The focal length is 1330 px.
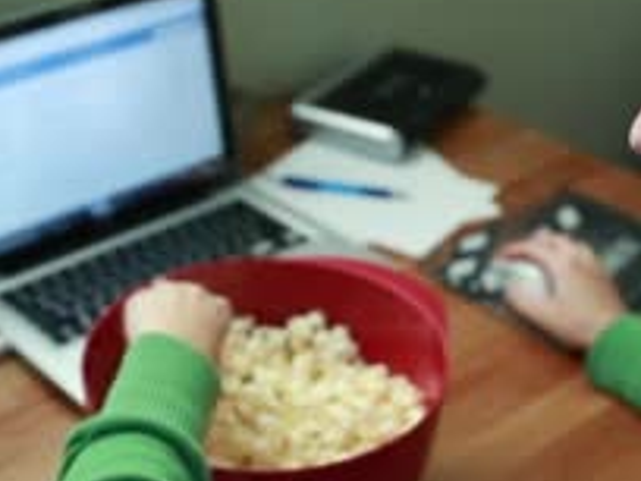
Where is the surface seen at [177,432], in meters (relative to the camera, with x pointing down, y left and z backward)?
(0.11, 0.08, -0.74)

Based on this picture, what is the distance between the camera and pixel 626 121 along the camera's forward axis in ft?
6.82

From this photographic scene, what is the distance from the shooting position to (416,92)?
1403mm

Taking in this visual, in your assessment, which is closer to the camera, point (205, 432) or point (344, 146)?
point (205, 432)

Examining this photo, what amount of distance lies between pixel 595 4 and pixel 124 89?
3.07ft

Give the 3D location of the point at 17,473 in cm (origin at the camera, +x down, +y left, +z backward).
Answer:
(16, 21, -93)

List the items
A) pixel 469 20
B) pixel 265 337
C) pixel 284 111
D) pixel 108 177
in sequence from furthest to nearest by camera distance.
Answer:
pixel 469 20, pixel 284 111, pixel 108 177, pixel 265 337

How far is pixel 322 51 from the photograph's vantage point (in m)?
1.55

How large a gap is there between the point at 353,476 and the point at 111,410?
0.48 ft

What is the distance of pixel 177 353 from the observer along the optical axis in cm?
81

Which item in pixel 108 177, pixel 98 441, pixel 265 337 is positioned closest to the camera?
pixel 98 441

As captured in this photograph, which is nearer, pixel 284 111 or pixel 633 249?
pixel 633 249

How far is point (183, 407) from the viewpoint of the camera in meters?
0.77

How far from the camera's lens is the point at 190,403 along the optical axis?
779mm

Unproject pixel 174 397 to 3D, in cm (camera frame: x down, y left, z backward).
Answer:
(9, 9, -77)

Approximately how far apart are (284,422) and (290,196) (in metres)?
0.41

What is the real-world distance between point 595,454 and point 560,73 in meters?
1.04

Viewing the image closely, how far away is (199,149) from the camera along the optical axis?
1.23 meters

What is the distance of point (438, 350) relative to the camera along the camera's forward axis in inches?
35.8

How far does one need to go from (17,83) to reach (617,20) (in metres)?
1.11

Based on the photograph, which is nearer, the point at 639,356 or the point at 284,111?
the point at 639,356

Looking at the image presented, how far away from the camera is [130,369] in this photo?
0.80 m

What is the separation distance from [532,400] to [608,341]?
0.07 m
